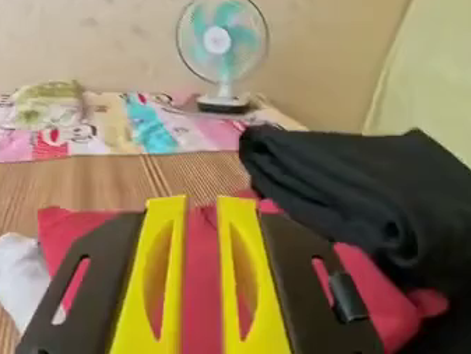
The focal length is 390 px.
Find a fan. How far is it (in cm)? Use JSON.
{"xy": [220, 37], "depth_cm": 123.3}
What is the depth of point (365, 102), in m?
1.773
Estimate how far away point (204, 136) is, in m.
1.104
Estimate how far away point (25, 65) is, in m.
1.352
